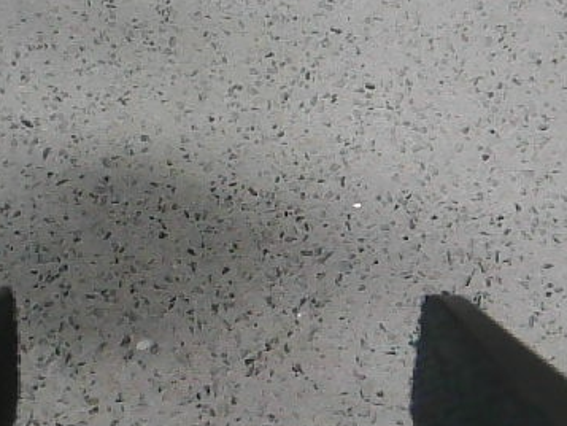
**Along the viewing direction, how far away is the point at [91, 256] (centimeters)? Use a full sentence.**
Looking through the camera, the point at [91, 256] is about 24.3 centimeters away.

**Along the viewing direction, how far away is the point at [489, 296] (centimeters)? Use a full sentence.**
Looking through the camera, the point at [489, 296] is about 25.8 centimeters away.

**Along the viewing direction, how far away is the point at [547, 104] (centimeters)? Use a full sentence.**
Looking through the camera, the point at [547, 104] is about 28.1 centimeters away.

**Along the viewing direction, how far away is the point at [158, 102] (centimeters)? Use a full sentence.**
Looking through the camera, the point at [158, 102] is about 26.1 centimeters away.

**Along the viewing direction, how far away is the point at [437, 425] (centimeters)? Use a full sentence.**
Looking through the camera, the point at [437, 425] is about 10.4 centimeters away.

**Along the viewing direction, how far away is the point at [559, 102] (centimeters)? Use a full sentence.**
Looking through the camera, the point at [559, 102] is about 28.2 centimeters away.

